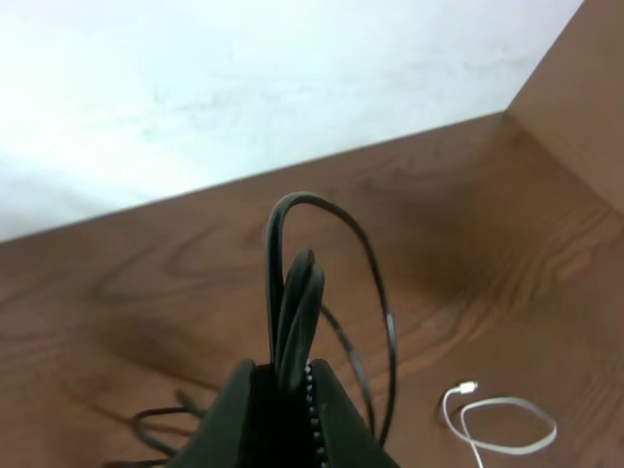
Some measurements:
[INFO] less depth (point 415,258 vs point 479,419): point 479,419
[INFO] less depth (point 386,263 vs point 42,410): point 42,410
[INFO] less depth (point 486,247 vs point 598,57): point 486,247
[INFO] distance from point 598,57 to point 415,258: 21 inches
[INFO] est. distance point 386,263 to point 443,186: 9 inches
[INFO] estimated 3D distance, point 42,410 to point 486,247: 24 inches
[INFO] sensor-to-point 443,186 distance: 29 inches
